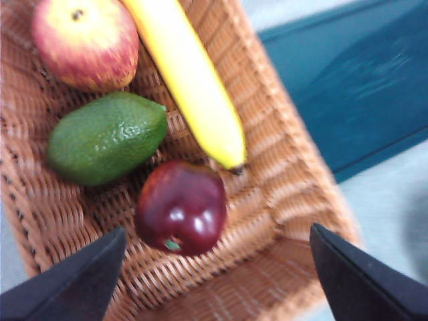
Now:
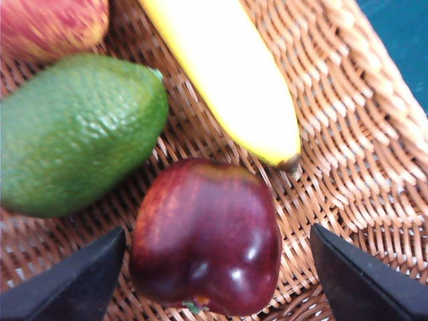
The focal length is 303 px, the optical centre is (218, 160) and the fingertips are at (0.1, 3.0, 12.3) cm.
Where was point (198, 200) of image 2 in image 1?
[180, 178]
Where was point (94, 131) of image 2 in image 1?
[127, 133]
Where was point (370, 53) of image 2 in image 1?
[283, 111]
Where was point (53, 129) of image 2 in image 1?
[105, 129]
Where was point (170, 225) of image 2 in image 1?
[164, 191]
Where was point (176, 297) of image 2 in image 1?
[161, 232]
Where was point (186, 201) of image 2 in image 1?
[174, 178]
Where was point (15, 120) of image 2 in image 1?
[84, 122]
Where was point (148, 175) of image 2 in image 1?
[147, 171]
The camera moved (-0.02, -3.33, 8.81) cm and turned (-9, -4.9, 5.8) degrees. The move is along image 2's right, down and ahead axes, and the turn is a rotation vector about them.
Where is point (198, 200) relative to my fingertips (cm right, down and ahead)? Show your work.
In image 1: (180, 178)
Lens distortion: small
Without the rotation = (180, 178) rotated by (9, 4.9, -5.8) degrees = (206, 133)
Shift in y = 133 - 200 = -67 px
Pixels from centre = 133 - 160 = -27 px
Depth = (focal length · move down - pixels from centre · move ahead) / shift = (303 · (-3.33) - (-27) · 8.81) / (-67) = (-1008.99 - (-237.87)) / (-67) = -771.12 / (-67) = 11.5 cm
Right of the camera = (x - centre x) · depth / focal length = (198 - 218) · 11.5 / 303 = -0.8 cm
Down from the camera = (y - centre y) · depth / focal length = (200 - 160) · 11.5 / 303 = 1.5 cm
From the fingertips = (right, down, depth) - fingertips = (-0.8, 1.5, 11.5) - (0.1, 3.0, 12.3) = (-0.9, -1.5, -0.8) cm
Between the fingers? maybe
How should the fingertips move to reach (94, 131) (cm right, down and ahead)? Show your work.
In image 1: (127, 133)
Lens distortion: small
Without the rotation = (127, 133) rotated by (9, 4.9, -5.8) degrees = (148, 93)
Shift in x = 148 - 94 = 54 px
Pixels from centre = 148 - 218 = -70 px
Depth = (focal length · move right - pixels from centre · move ahead) / shift = (303 · (-0.02) - (-70) · 8.81) / 54 = (-6.06 - (-616.7)) / 54 = 610.64 / 54 = 11.3 cm
Right of the camera = (x - centre x) · depth / focal length = (94 - 218) · 11.3 / 303 = -4.6 cm
Down from the camera = (y - centre y) · depth / focal length = (131 - 160) · 11.3 / 303 = -1.1 cm
From the fingertips = (right, down, depth) - fingertips = (-4.6, -1.1, 11.3) - (0.1, 3.0, 12.3) = (-4.7, -4.1, -1.0) cm
Between the fingers? no
